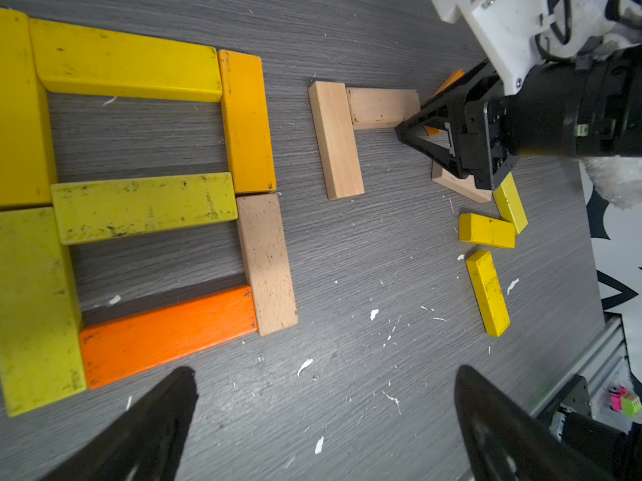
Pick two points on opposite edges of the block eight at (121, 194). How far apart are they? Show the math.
Physical size ≈ 17.9 cm
Opposite edges: (98, 29), (146, 368)
Size in pixels = sqrt((146 - 98)^2 + (368 - 29)^2) = 342 px
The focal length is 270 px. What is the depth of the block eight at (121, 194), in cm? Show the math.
Distance from the camera = focal length * physical size / size in pixels = 270 * 17.9 / 342 = 14.1 cm
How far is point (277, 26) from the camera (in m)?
0.219
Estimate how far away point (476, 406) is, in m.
0.082
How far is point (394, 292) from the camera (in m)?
0.259
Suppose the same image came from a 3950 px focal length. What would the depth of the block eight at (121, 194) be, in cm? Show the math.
Distance from the camera = focal length * physical size / size in pixels = 3950 * 17.9 / 342 = 206.7 cm
